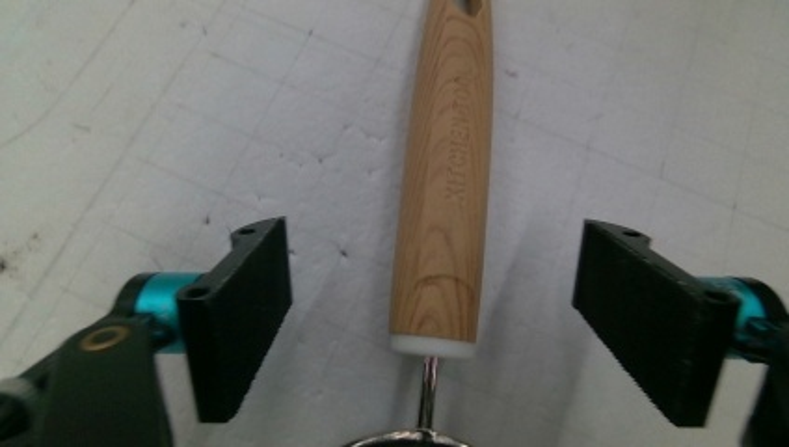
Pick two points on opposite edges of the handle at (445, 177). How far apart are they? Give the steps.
Real span ≈ 2.2 cm
Edges: (404, 174), (487, 181)
Apparent span = √((487 - 404)² + (181 - 174)²) = 83 px
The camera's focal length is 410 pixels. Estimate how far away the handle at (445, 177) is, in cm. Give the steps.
Depth = focal length · real span / apparent span = 410 · 2.2 / 83 = 10.9 cm
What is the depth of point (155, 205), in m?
0.11
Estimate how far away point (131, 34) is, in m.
0.12
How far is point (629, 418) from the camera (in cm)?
10.7
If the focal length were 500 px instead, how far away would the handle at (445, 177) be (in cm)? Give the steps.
Depth = focal length · real span / apparent span = 500 · 2.2 / 83 = 13.3 cm
